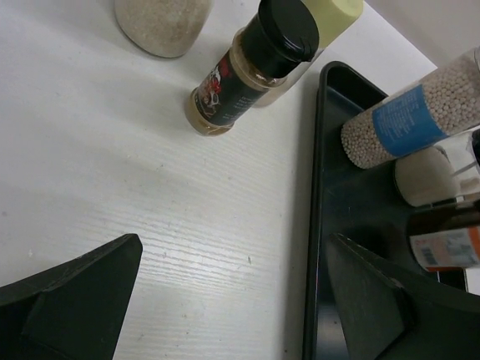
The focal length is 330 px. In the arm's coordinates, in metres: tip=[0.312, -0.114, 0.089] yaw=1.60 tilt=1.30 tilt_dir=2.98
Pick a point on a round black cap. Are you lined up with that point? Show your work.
Round black cap: at (280, 38)
Where the gripper would land, going straight down: (166, 266)
Error right in the image ~ 0.009 m
Error up in the image ~ 0.102 m
Image right, in the arm's axes = (cos(yaw), sin(yaw)) = (cos(1.60), sin(1.60)) = (-0.029, 1.000)
Image up, in the arm's axes = (-sin(yaw), cos(yaw)) = (-1.000, -0.029)
Move = error right * image right + error up * image up = 0.009 * (-0.029, 1.000) + 0.102 * (-1.000, -0.029) = (-0.102, 0.006) m
New position = tip + move = (0.312, -0.114) + (-0.102, 0.006) = (0.210, -0.108) m
Length of the move = sqrt((-0.102)**2 + 0.006**2) = 0.102 m
Lined up (within 0.02 m)? 0.102 >= 0.02, so no
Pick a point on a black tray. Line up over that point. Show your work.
Black tray: at (358, 204)
Where the gripper would land, going straight down: (166, 266)
Error right in the image ~ 0.197 m
Error up in the image ~ 0.081 m
Image right, in the arm's axes = (cos(yaw), sin(yaw)) = (cos(1.60), sin(1.60)) = (-0.029, 1.000)
Image up, in the arm's axes = (-sin(yaw), cos(yaw)) = (-1.000, -0.029)
Move = error right * image right + error up * image up = 0.197 * (-0.029, 1.000) + 0.081 * (-1.000, -0.029) = (-0.087, 0.195) m
New position = tip + move = (0.312, -0.114) + (-0.087, 0.195) = (0.225, 0.081) m
Length of the move = sqrt((-0.087)**2 + 0.195**2) = 0.214 m
Lined up before moving (within 0.02 m)? 0.214 >= 0.02, so no
